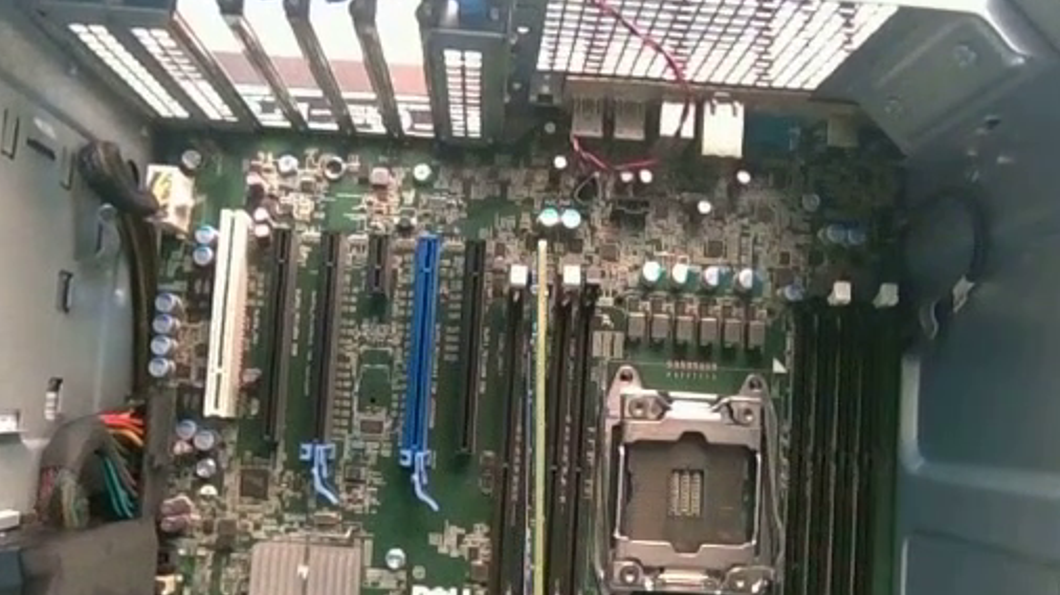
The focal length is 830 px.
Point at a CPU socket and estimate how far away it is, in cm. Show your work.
Position in the image: (681, 470)
Edges: (684, 593), (692, 394)
Span in the image = √((692 − 684)² + (593 − 394)²) = 199 px
Real span ≈ 8.5 cm
Distance = focal length × real span / span in the image = 830 × 8.5 / 199 = 35.5 cm
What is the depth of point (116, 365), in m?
0.340
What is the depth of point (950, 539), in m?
0.318
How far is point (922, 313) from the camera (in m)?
0.348
